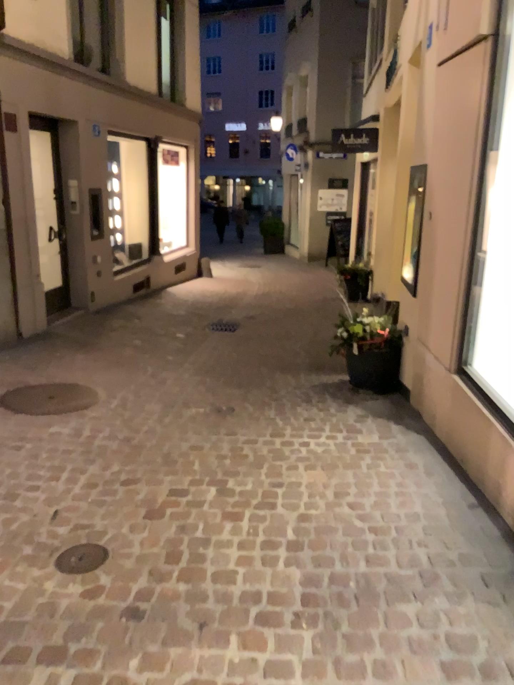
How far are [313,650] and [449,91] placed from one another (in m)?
3.01

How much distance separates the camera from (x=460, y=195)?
10.7 feet

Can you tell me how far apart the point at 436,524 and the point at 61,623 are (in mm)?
1500

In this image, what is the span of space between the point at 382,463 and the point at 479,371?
0.77m

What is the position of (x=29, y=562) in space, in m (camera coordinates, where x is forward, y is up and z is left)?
(2.24, -0.89, 0.88)

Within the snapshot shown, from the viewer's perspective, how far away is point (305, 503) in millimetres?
2650

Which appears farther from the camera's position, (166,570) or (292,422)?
(292,422)

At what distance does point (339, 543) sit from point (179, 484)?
0.92 m

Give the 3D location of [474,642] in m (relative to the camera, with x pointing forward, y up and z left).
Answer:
(1.76, -0.95, -0.67)

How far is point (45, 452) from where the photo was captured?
10.6 feet

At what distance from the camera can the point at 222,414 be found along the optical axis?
153 inches

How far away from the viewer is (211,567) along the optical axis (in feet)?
7.17

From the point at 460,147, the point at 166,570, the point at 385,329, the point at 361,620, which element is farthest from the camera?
the point at 385,329

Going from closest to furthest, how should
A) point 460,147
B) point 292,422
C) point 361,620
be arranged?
point 361,620
point 460,147
point 292,422

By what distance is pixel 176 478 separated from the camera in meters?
2.93

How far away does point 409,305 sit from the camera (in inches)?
167

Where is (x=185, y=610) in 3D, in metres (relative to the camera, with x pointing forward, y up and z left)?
(1.96, -0.94, 0.24)

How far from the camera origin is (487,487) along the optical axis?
2.61 metres

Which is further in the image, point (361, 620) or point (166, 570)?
point (166, 570)

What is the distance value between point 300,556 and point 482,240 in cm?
180

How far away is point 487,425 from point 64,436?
93.9 inches

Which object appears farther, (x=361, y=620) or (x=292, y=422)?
(x=292, y=422)

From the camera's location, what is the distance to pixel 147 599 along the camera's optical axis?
6.61 ft
